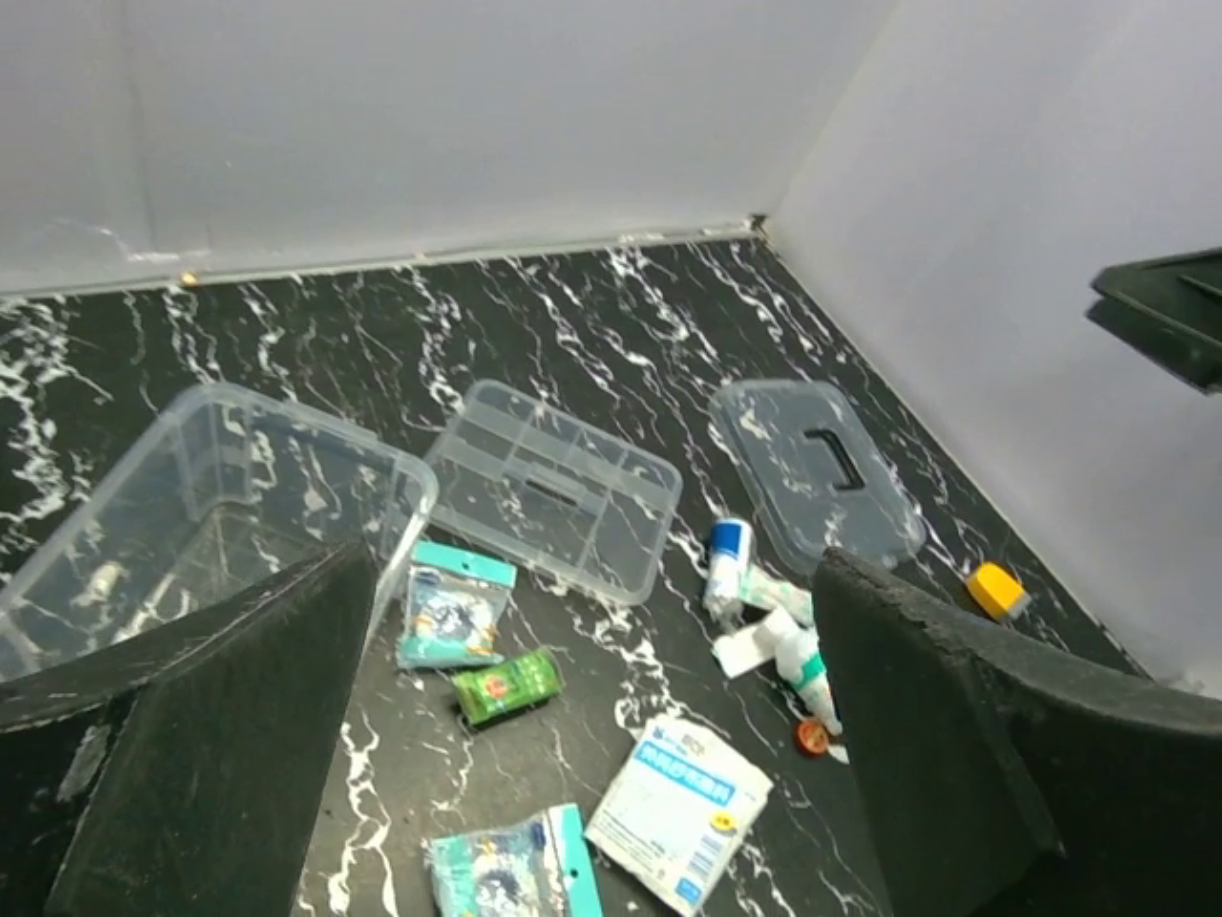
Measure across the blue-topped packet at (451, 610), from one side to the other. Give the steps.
Physical size ≈ 6.8 cm
Edges: (404, 603), (499, 618)
Size in pixels = √((499 − 404)² + (618 − 603)²) = 96 px
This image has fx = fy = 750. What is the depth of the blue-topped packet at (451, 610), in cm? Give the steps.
Depth = focal length × physical size / size in pixels = 750 × 6.8 / 96 = 53.1 cm
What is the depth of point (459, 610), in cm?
53.5
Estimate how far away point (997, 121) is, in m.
0.796
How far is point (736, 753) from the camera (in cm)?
52.8
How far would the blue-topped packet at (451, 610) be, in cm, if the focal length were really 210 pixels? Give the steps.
Depth = focal length × physical size / size in pixels = 210 × 6.8 / 96 = 14.9 cm
